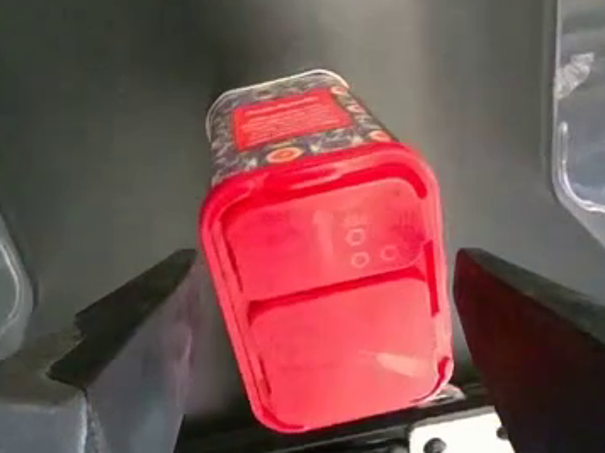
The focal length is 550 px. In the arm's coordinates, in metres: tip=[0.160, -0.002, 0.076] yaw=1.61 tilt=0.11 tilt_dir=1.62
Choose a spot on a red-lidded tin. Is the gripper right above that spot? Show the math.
Red-lidded tin: at (320, 279)
Going straight down, the gripper lands at: (338, 273)
Error right in the picture ≈ -0.004 m
Error up in the picture ≈ -0.001 m
Picture right, in the arm's axes = (cos(yaw), sin(yaw)) = (cos(1.61), sin(1.61)) = (-0.039, 0.999)
Picture up, in the arm's axes = (-sin(yaw), cos(yaw)) = (-0.999, -0.039)
Move = error right × picture right + error up × picture up = -0.004 × (-0.039, 0.999) + (-0.001) × (-0.999, -0.039) = (0.001, -0.004) m
Target = tip + move = (0.160, -0.002) + (0.001, -0.004) = (0.161, -0.006) m
Distance to move = √(0.001² + (-0.004)²) = 0.004 m
Lined up (within 0.02 m)? 0.004 < 0.02, so yes
